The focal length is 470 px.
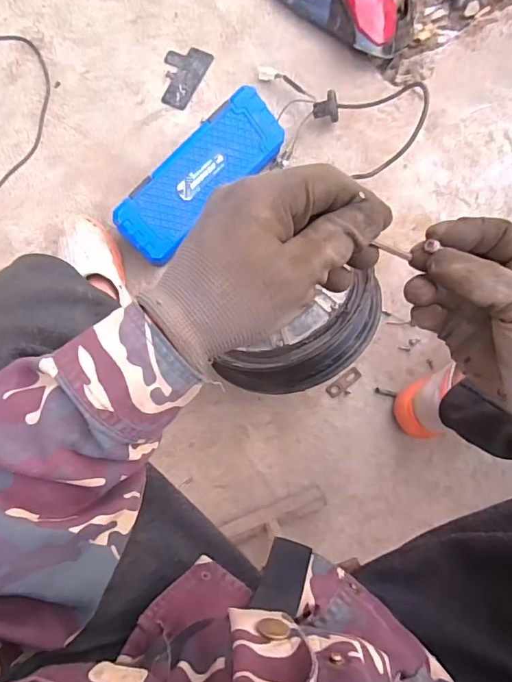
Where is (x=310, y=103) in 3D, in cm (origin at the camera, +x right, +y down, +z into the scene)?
(8.6, -40.7, 84.1)

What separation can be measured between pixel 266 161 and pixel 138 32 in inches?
14.62

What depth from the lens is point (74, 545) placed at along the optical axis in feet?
0.837

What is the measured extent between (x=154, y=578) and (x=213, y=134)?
2.102ft

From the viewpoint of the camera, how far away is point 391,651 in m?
0.336

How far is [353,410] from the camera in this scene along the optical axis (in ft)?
2.615

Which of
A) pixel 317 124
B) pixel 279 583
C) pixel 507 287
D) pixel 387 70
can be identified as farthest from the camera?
pixel 387 70

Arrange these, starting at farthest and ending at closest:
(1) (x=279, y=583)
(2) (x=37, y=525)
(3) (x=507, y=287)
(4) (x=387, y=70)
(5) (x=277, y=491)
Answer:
(4) (x=387, y=70) > (5) (x=277, y=491) > (1) (x=279, y=583) > (3) (x=507, y=287) > (2) (x=37, y=525)

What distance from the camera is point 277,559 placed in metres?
0.361

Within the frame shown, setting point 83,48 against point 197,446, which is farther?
point 83,48

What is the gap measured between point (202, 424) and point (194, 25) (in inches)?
28.86

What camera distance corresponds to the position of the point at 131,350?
0.236 m

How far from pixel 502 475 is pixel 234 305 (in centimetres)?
72.2

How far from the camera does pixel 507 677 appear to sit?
13.85 inches

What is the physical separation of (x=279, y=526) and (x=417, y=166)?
2.092ft

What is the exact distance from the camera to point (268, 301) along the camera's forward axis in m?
0.240

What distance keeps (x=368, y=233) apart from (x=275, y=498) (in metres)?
0.606

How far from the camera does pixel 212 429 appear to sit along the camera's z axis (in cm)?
79.3

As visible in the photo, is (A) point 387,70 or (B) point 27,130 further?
(A) point 387,70

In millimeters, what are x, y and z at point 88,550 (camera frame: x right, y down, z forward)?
(-104, 130, 272)

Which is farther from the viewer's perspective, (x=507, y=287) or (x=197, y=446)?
(x=197, y=446)

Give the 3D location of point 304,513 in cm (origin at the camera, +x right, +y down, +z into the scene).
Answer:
(7.1, 27.7, 75.3)

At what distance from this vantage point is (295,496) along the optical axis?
30.41 inches
